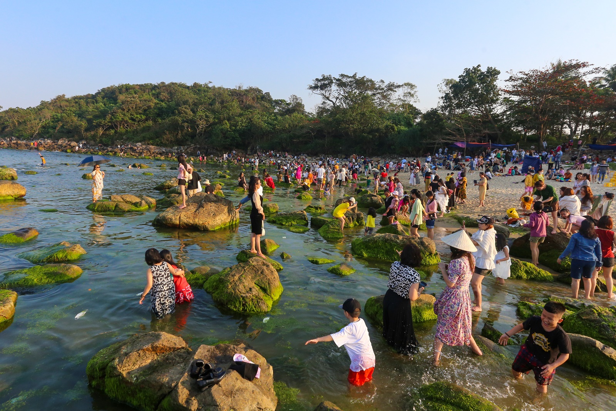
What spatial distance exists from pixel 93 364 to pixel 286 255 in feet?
20.1

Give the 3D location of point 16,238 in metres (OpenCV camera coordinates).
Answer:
(-9.19, 1.03, 10.48)

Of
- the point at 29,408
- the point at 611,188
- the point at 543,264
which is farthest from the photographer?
the point at 611,188

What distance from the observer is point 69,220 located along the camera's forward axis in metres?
13.6

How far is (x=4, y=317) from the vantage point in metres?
5.96

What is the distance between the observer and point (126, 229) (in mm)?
12578

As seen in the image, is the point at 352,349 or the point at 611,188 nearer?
the point at 352,349

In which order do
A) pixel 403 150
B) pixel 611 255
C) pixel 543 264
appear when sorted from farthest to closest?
pixel 403 150 > pixel 543 264 > pixel 611 255

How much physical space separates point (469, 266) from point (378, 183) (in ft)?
72.3

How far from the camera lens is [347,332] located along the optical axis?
4.31 m

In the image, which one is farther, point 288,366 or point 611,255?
point 611,255

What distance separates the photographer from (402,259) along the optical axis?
4.80 m

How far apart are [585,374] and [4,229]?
16479 millimetres

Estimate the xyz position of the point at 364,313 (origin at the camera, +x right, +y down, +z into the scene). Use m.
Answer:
(1.14, 2.20, 6.78)

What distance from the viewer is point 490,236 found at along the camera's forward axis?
22.5 ft

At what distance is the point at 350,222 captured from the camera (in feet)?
47.5

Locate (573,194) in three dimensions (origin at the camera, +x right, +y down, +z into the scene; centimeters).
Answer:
(893, -36, 1120)

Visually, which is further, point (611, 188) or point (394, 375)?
point (611, 188)

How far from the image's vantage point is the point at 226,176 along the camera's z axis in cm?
3572

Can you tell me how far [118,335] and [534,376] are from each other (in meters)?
6.53

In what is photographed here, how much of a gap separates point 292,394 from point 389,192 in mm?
14391

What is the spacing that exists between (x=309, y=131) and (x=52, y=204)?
48.7m

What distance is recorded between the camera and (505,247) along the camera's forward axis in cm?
737
